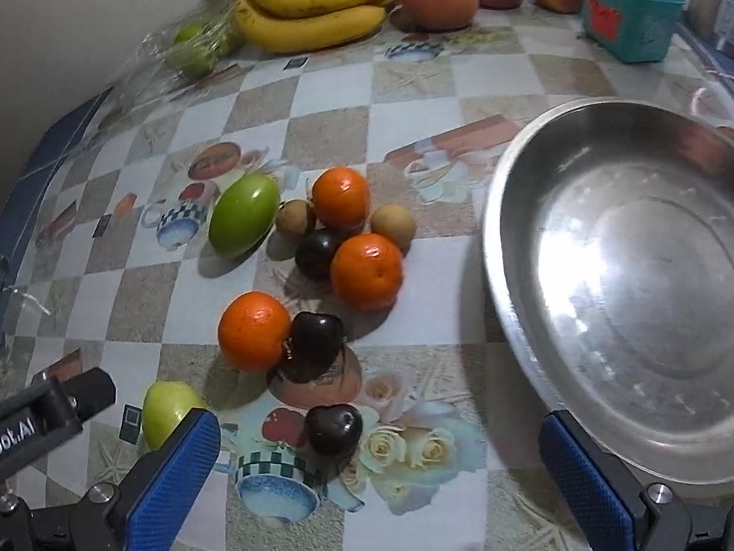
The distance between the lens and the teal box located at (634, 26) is 19.7 cm.
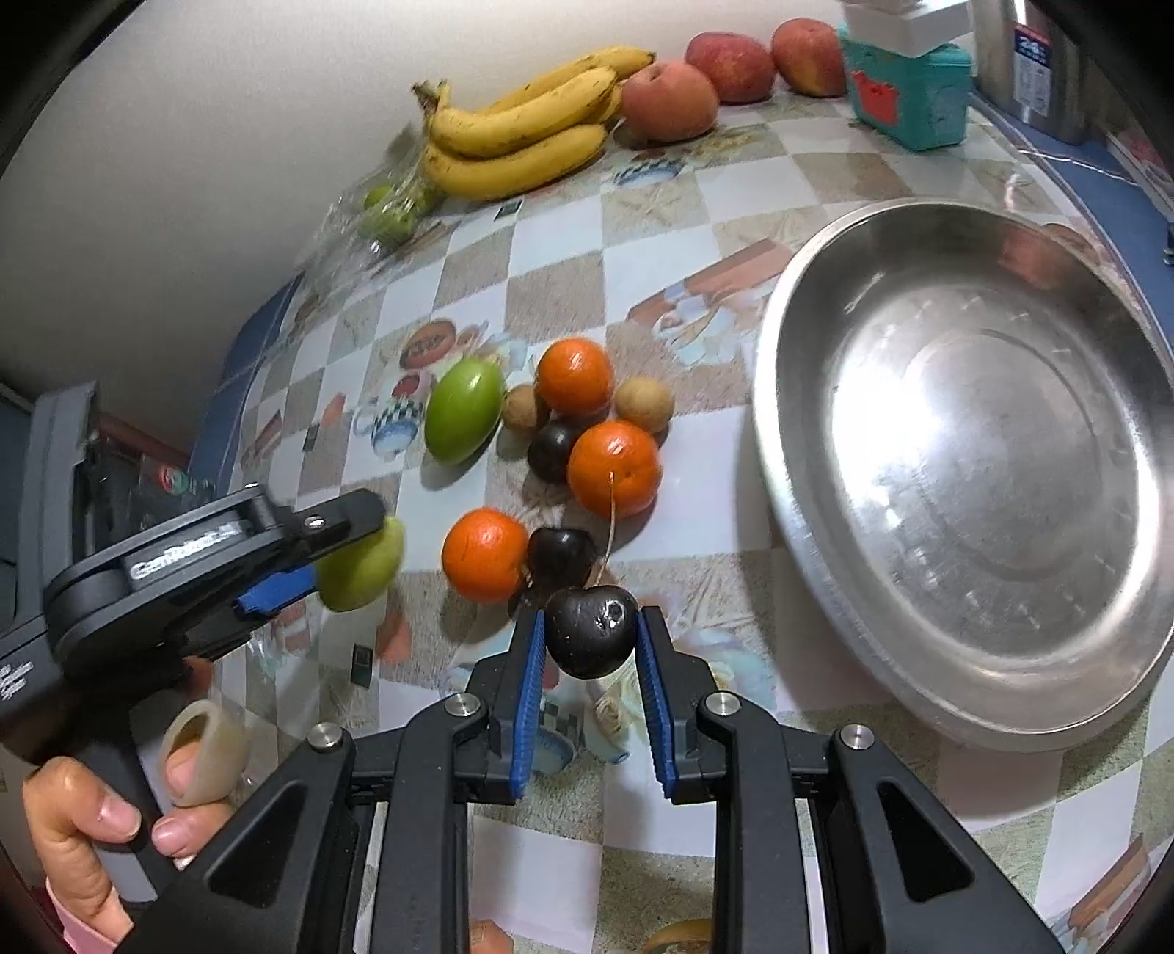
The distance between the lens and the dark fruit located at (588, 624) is 11.4 cm.
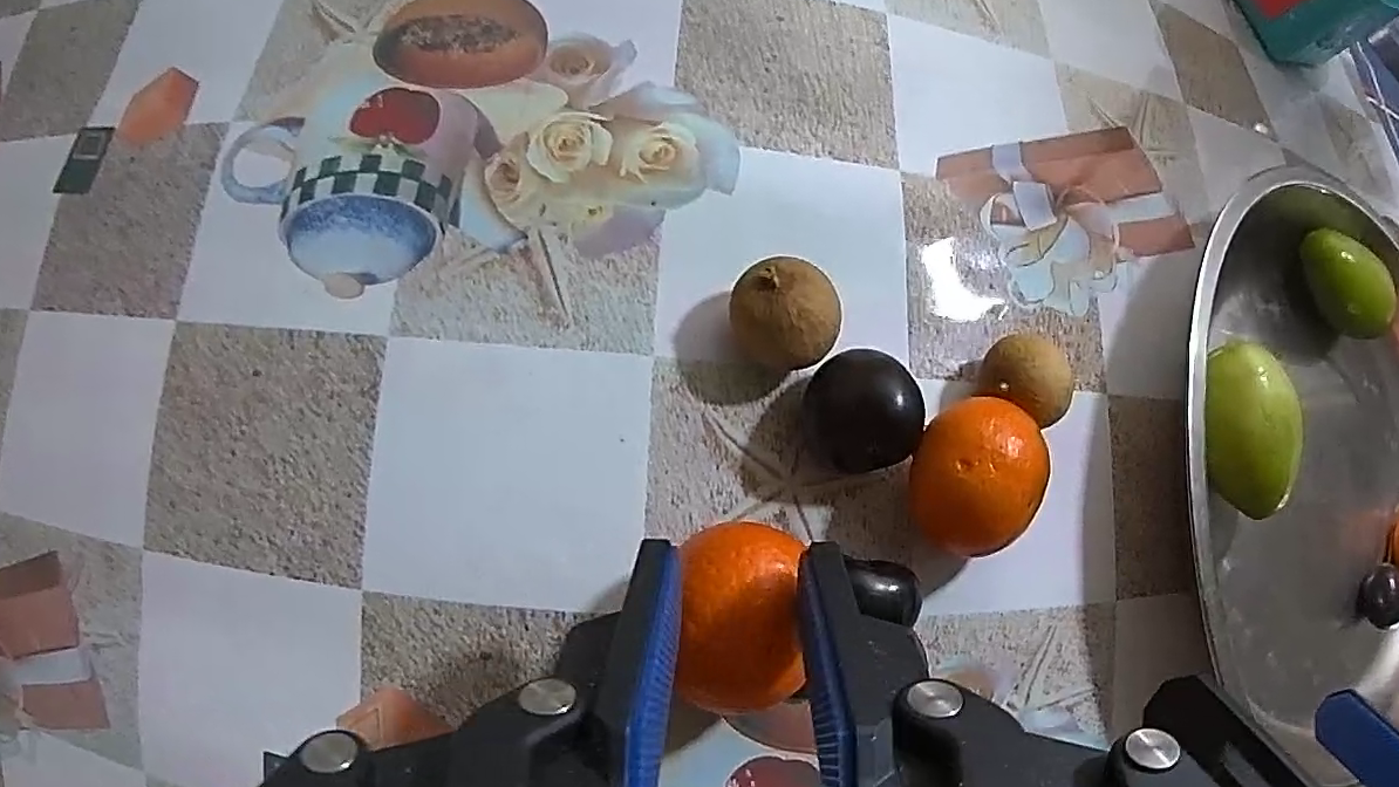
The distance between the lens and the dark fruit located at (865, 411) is 15.5 cm.
